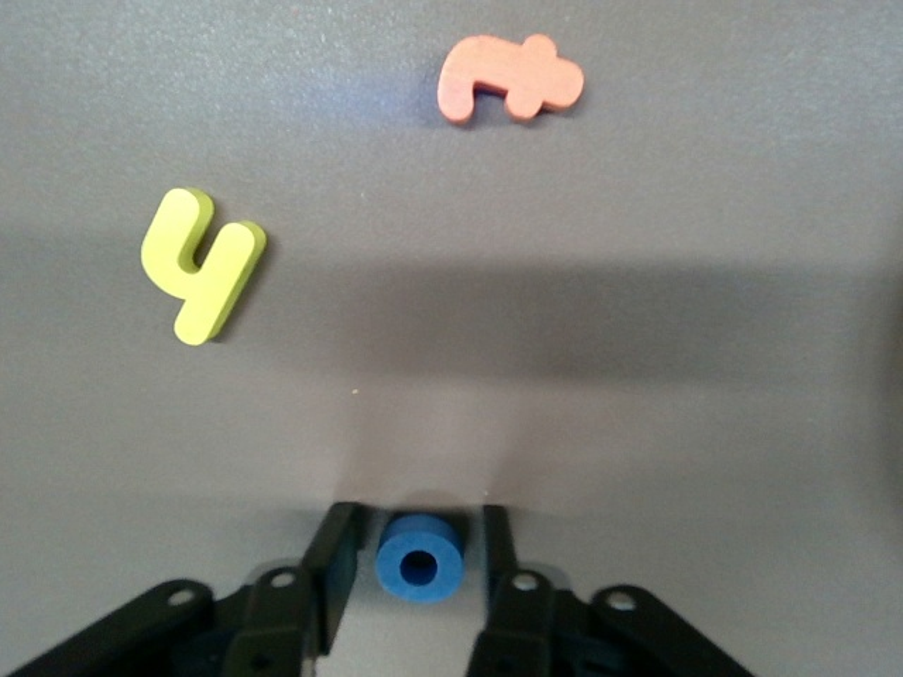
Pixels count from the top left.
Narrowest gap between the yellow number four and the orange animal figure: 5.0 cm
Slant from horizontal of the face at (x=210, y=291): 2 degrees
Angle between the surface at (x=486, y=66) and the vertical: 89 degrees
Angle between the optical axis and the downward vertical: 15 degrees
